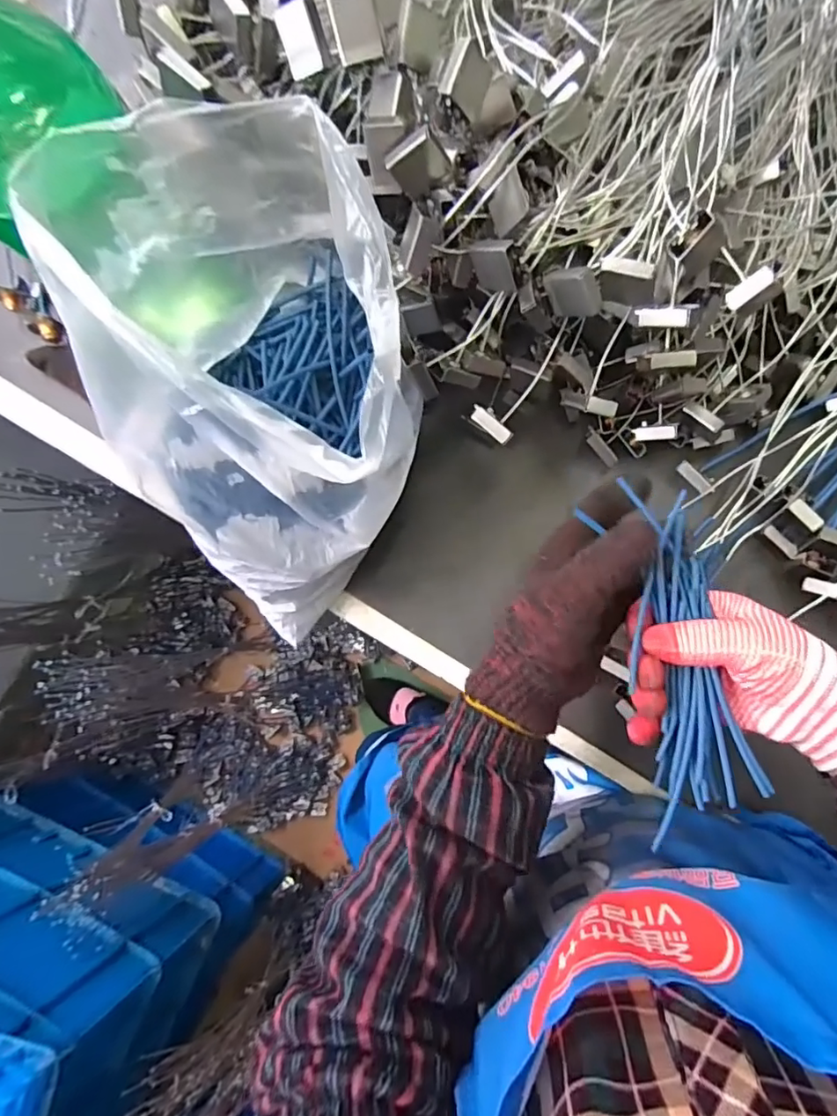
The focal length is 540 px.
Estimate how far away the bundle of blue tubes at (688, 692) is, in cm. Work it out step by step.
Endpoints: (618, 484), (672, 822)
Real span ≈ 19.9 cm
Span in pixels = √((672 - 618)² + (822 - 484)²) = 342 px
Distance = focal length · real span / span in pixels = 540 · 19.9 / 342 = 31.4 cm
